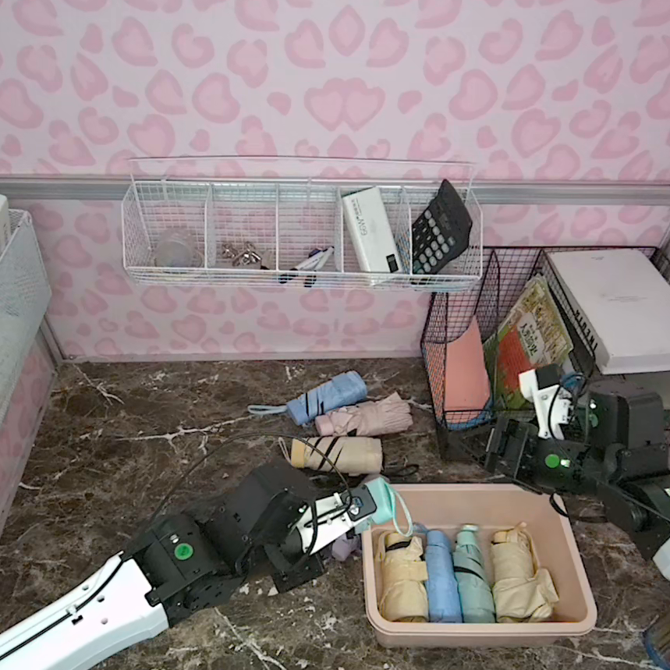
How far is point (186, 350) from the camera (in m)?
1.27
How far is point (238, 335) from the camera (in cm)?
123.2
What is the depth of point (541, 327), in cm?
101.8
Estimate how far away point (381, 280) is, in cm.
93.1
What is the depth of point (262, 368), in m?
1.22
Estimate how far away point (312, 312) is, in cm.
118.7
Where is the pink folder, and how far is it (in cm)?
(469, 379), 114.3 cm
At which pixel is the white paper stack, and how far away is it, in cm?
(632, 318), 95.2 cm
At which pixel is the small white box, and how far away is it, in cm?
(370, 220), 92.9 cm
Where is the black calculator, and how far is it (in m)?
(439, 233), 0.934 m
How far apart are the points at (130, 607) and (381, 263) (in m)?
0.68
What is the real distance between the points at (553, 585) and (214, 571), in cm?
55.8
